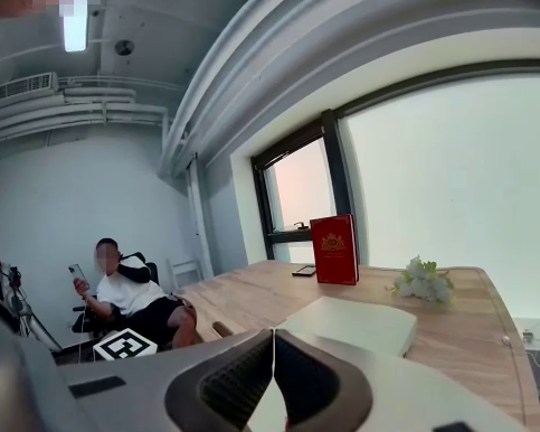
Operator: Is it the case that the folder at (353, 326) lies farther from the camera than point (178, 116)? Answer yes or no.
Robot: no
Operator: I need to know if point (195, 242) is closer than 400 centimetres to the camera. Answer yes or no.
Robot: yes
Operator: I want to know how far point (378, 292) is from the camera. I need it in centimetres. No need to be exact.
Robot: Close to 46 centimetres.
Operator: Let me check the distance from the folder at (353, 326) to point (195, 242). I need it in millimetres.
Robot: About 2203 millimetres apart.
